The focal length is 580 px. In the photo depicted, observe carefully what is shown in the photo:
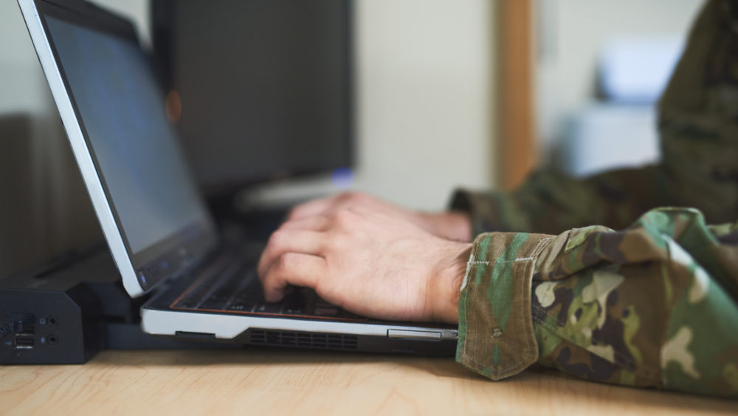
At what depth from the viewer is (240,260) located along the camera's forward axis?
2.42 feet

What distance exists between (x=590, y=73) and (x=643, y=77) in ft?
1.23

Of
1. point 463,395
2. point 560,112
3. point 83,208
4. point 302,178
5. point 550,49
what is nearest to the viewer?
point 463,395

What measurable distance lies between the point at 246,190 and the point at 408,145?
647mm

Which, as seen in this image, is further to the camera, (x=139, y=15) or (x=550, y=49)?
(x=550, y=49)

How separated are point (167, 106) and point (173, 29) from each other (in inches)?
4.3

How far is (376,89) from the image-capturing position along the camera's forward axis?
161 centimetres

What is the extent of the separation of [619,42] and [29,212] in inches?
119

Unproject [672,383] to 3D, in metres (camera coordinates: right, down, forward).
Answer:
(0.21, 0.12, 0.40)

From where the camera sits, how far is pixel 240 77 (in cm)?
99

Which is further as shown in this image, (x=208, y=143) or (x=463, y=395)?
(x=208, y=143)

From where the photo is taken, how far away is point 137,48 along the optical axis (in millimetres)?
759

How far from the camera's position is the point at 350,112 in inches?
56.9

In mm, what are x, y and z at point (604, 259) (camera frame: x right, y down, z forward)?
(172, 38, 424)

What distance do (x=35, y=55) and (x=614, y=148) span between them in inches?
95.3

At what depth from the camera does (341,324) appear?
465mm

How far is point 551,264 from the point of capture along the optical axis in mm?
441

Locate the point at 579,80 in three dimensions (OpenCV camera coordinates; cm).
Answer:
(120, -72, 329)

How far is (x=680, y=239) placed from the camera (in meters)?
0.41

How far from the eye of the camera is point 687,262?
1.26 feet

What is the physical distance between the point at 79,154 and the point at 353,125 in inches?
41.4

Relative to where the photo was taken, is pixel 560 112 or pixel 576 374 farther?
pixel 560 112

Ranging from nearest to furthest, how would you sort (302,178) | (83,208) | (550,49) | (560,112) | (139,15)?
(83,208), (139,15), (302,178), (550,49), (560,112)
